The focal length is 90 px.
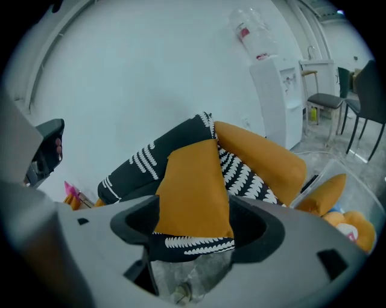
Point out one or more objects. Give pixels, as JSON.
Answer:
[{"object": "orange pillow", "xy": [194, 193]}]

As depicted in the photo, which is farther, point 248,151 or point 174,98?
point 174,98

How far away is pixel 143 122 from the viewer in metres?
0.64

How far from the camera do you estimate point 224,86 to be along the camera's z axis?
1.941 feet

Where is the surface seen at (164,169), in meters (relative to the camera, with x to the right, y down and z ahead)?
(-0.221, 0.137, 0.706)

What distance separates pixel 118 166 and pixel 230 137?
1021mm

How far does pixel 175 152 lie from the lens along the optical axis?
59.9cm

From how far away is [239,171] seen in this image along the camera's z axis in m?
0.36

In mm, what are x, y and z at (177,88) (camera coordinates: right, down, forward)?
(-108, -462, 571)

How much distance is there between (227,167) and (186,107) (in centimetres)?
50.6

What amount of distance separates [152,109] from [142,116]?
93mm

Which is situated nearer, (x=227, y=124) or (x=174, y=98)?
(x=227, y=124)

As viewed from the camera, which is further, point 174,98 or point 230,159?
point 174,98

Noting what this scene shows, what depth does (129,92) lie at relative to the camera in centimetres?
52.6

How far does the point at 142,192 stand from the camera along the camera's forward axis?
700 mm

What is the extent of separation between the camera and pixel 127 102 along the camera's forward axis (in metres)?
0.56

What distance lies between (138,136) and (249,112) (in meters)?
0.98

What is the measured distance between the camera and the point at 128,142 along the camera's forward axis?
2.262 feet
